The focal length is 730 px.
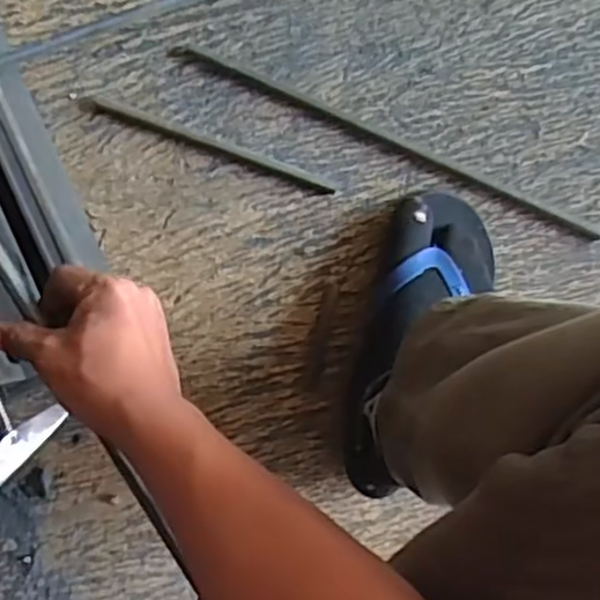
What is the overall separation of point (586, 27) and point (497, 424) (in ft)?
1.628

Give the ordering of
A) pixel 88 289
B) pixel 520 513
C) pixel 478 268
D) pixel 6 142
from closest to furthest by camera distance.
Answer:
pixel 520 513 → pixel 88 289 → pixel 6 142 → pixel 478 268

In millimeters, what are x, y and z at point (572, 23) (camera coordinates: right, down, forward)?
(251, -255, 664)

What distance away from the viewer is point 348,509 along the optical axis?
0.639 m

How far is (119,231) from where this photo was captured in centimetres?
63.7

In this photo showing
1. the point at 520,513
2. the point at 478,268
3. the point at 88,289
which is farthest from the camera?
the point at 478,268

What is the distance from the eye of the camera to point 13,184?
0.564 metres

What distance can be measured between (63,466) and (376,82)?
43.2 centimetres

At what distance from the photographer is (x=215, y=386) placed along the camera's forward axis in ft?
2.083

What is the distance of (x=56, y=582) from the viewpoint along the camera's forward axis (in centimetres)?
62.0

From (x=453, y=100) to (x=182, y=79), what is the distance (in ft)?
0.803

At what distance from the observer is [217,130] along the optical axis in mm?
643

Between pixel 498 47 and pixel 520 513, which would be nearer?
pixel 520 513

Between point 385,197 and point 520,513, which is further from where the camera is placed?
point 385,197

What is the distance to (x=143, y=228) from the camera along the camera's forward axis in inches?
25.13

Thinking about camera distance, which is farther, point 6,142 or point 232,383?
point 232,383

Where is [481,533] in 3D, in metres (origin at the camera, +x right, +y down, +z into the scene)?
(0.067, 0.087, 0.272)

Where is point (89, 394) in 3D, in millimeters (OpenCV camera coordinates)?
(-113, 51, 394)

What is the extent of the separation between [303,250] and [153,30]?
237mm

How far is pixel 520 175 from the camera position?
65.5cm

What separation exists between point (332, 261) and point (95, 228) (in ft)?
0.685

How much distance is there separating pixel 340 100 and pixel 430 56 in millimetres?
93

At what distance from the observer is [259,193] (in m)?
0.644
